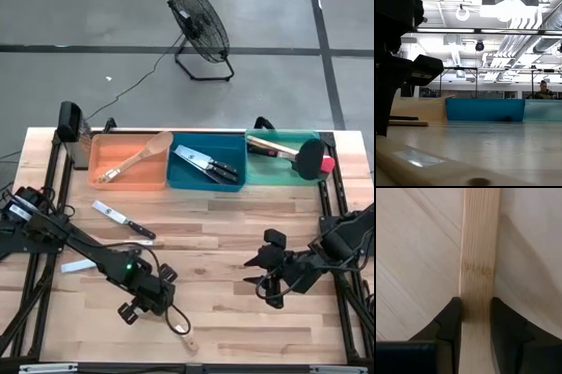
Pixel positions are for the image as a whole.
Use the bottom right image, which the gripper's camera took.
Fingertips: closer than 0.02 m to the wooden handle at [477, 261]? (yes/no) No.
